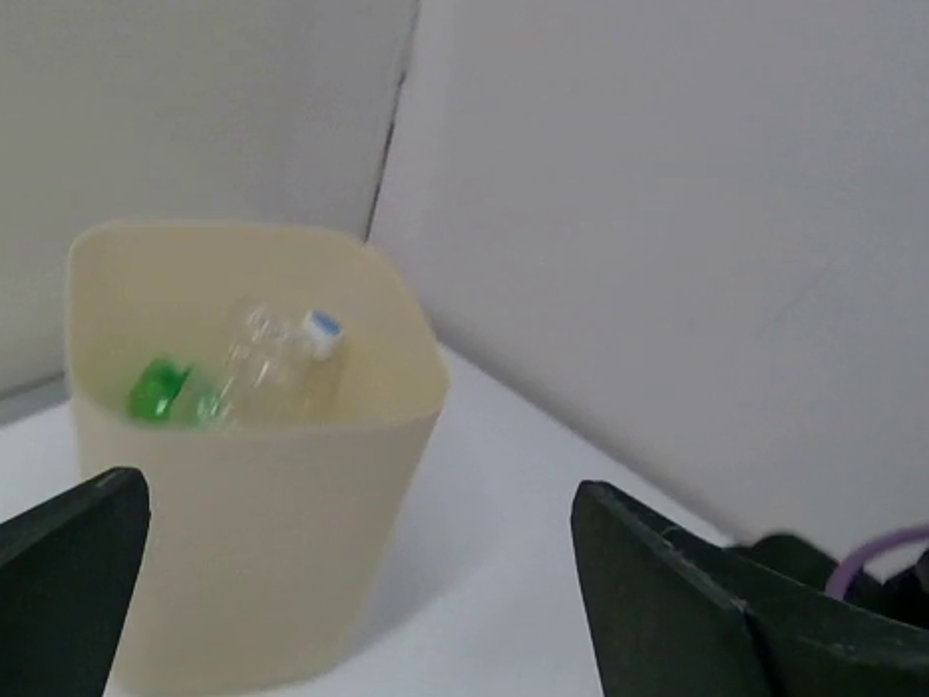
In the pointing direction, the distance still to close between the jaws and the white cap at (323, 331) is 311 mm.
Right now, the bin at (271, 524) is 271 mm from the gripper tips.
The lateral offset of the white cap at (323, 331) from the gripper fingertips is 42 mm to the left.
